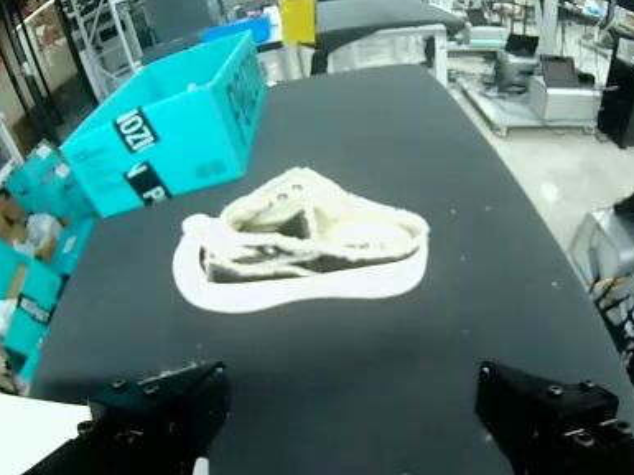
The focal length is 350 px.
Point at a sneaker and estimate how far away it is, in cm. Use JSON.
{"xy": [353, 258], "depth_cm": 29.2}
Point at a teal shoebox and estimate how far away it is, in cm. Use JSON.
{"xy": [170, 134], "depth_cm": 42.4}
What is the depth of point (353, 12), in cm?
143.3
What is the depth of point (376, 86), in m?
0.682
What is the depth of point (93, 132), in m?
0.390
